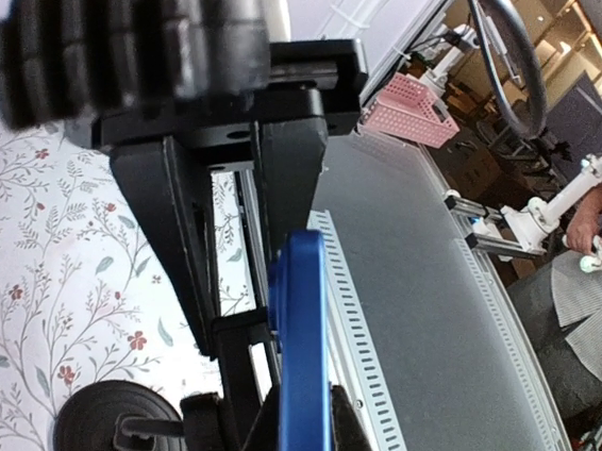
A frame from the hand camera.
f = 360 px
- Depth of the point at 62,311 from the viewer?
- About 271 mm from the camera.
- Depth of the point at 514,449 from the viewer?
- About 424 mm from the camera.
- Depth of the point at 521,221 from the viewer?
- About 891 mm from the camera.
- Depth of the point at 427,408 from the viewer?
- About 405 mm from the camera.
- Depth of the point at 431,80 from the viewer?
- About 1249 mm from the camera.
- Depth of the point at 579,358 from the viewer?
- About 727 mm from the camera.
